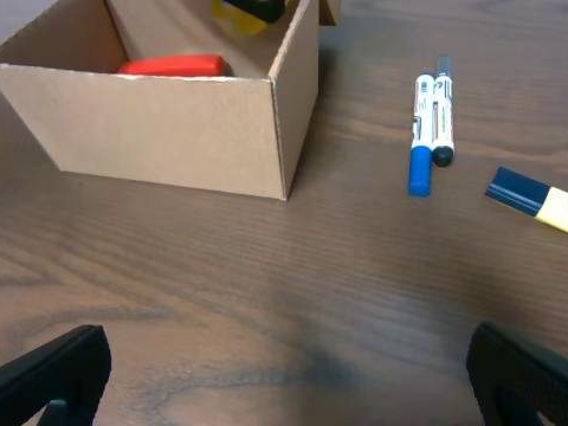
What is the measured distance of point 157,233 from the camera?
0.266m

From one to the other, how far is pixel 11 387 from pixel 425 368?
0.615 ft

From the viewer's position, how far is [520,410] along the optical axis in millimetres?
78

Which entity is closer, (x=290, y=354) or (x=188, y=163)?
(x=290, y=354)

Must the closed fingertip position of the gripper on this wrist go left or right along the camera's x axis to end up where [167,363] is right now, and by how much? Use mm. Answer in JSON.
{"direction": "left", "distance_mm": 64}

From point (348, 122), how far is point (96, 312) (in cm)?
23.7

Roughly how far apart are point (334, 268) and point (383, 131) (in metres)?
0.136

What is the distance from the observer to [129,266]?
0.251m

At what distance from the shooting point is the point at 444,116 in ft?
0.971

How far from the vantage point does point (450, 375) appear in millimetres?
196

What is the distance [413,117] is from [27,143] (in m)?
0.339

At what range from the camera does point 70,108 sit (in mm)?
247

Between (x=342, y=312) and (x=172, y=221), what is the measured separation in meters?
0.134

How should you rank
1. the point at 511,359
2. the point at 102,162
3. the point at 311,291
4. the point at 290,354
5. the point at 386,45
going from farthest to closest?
the point at 386,45, the point at 102,162, the point at 311,291, the point at 290,354, the point at 511,359

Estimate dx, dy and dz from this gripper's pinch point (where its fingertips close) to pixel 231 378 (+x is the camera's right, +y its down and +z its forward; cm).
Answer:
(-2.8, 5.3, 10.8)

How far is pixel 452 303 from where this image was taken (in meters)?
0.220

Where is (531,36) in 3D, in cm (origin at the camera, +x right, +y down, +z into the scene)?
(25.6, -18.3, 39.1)

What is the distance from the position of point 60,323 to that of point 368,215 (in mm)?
205

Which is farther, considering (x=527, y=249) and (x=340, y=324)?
(x=527, y=249)

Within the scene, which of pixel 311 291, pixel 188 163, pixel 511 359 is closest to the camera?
pixel 511 359

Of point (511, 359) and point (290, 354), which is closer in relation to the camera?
point (511, 359)

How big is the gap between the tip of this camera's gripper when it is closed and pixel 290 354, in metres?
0.121

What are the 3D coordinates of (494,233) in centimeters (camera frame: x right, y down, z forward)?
(13.6, 1.3, 24.7)

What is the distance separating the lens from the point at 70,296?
0.240 metres

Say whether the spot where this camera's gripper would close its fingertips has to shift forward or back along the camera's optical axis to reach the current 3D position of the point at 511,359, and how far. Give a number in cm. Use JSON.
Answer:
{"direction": "back", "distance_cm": 1.8}

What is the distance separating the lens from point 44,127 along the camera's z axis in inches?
10.60

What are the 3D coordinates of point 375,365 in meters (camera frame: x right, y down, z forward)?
(0.048, 0.080, 0.202)
